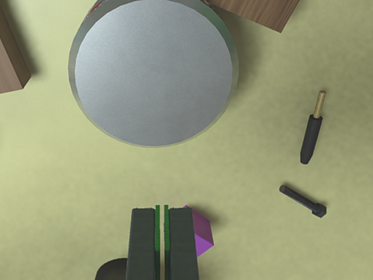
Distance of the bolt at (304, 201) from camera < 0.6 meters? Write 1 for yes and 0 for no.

1

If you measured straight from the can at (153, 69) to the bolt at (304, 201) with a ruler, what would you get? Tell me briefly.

I get 0.161 meters.

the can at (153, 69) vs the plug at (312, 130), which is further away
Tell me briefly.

The plug lies farther out.

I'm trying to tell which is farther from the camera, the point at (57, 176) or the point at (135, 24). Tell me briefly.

The point at (57, 176).

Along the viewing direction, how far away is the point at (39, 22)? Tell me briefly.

It's about 0.189 meters away.

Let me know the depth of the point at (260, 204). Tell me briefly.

0.277 meters from the camera.

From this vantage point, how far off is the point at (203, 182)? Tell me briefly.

The camera is 0.260 meters from the point at (203, 182).

